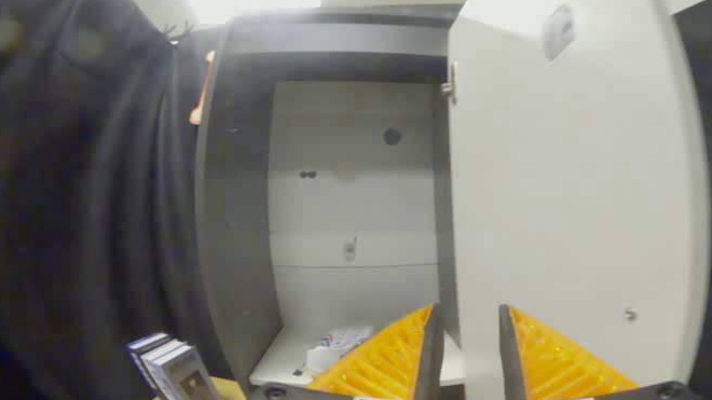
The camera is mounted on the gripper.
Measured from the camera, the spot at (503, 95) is 29.0 cm away.
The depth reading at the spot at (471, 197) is 38.6 cm.
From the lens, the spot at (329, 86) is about 73.3 cm away.
